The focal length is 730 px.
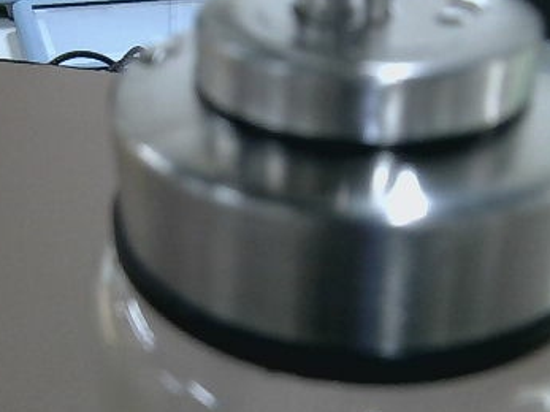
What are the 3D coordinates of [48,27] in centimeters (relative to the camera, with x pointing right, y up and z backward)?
(-23.0, 18.1, -74.0)

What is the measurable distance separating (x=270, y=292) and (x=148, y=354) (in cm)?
5.3

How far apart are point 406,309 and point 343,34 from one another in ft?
0.369

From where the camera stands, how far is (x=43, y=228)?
33.7 cm

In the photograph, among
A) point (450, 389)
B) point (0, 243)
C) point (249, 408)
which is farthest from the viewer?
point (0, 243)

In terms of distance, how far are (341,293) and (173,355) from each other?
6.8cm

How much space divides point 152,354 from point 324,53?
0.137 metres

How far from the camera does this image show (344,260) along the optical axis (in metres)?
0.274

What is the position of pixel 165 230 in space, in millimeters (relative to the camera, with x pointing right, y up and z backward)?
(-45, -10, -300)

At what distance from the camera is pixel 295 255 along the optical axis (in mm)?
273

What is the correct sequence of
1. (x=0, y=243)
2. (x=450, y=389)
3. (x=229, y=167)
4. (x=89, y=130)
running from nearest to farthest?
(x=450, y=389) → (x=229, y=167) → (x=0, y=243) → (x=89, y=130)

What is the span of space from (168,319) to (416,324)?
98 millimetres

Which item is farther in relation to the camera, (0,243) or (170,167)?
(0,243)

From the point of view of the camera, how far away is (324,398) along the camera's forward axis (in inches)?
10.13

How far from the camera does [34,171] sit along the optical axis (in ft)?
1.235

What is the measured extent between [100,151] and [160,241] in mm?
118

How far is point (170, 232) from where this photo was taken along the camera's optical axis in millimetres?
298

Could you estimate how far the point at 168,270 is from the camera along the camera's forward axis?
0.300 metres

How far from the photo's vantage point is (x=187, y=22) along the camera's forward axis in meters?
0.780

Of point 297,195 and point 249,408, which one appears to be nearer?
point 249,408

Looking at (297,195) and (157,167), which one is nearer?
(297,195)

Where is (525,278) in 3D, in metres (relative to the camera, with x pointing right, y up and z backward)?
(0.110, -0.032, -0.328)

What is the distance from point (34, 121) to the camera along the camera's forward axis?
16.59 inches
